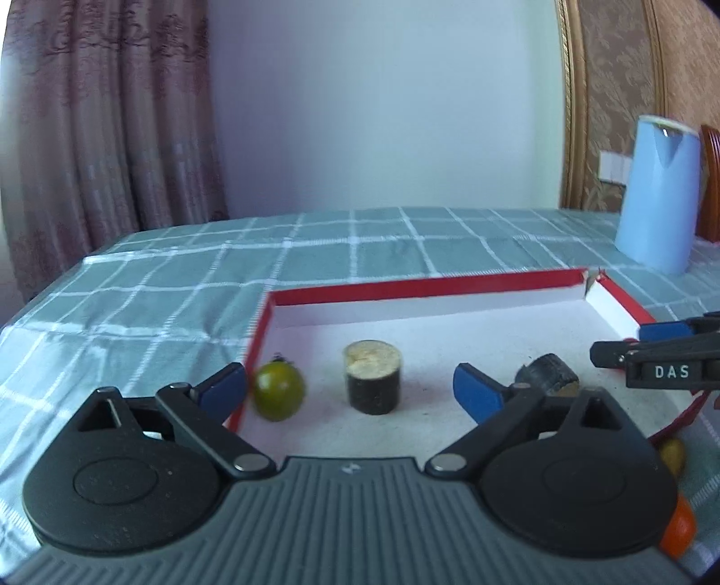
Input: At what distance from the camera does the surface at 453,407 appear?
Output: About 196 mm.
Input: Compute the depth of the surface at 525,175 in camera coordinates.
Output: About 952 mm.
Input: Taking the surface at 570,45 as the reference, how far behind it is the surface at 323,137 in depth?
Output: About 445 mm.
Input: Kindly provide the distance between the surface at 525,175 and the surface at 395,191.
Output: About 446 mm.
